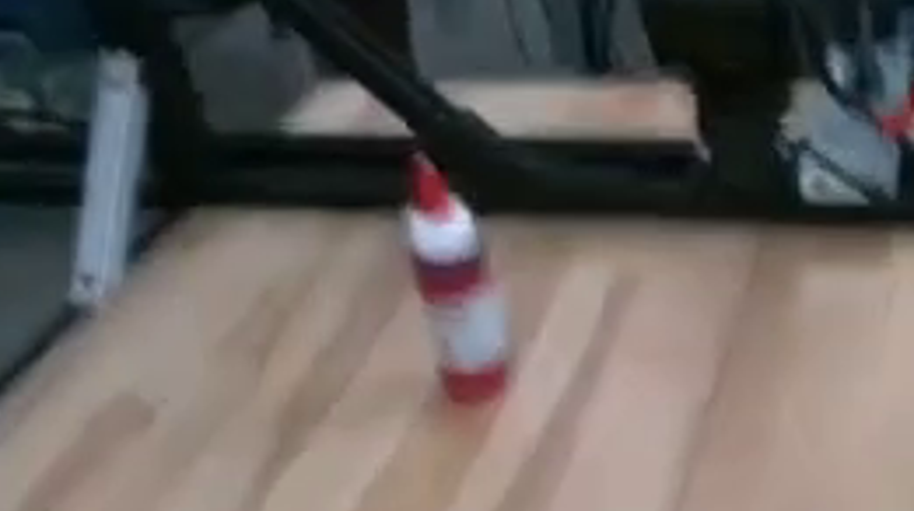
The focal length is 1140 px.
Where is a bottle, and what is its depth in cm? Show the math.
Location: (467, 309)
Endpoints: (428, 164), (487, 398)
Span in pixels = √((487 - 428)² + (398 - 164)²) = 241 px
True span ≈ 11.6 cm
Depth = focal length × true span / span in pixels = 1140 × 11.6 / 241 = 54.9 cm
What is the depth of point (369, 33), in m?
0.652
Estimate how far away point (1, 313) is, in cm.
233.5
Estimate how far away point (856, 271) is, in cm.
60.2
